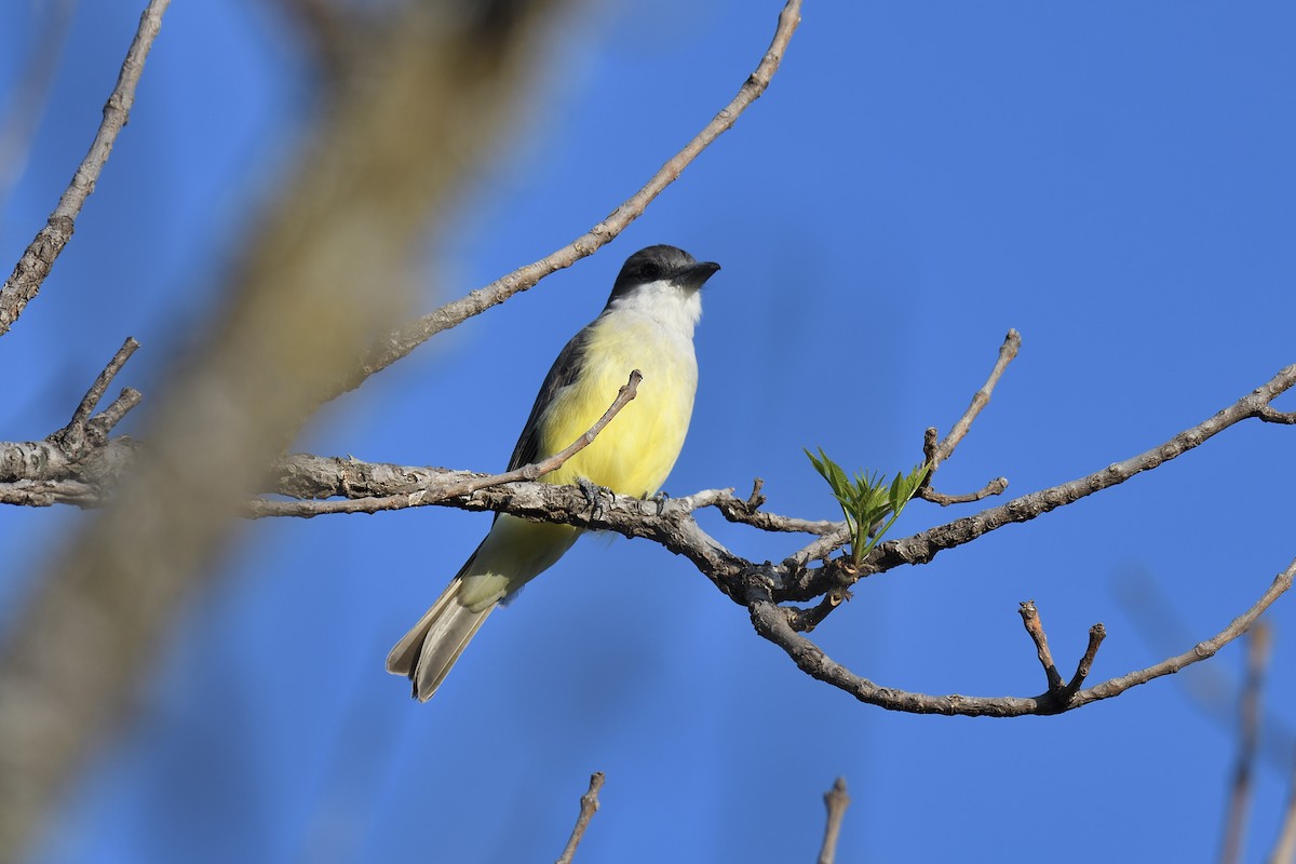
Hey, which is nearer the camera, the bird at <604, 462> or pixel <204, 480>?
pixel <204, 480>
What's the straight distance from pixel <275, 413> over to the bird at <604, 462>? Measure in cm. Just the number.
47.7
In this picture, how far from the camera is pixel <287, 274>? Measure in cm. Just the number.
38.4
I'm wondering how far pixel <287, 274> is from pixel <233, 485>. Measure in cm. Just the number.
4.1
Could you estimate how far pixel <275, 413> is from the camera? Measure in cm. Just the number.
38.5
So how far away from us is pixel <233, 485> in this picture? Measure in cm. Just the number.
38.4
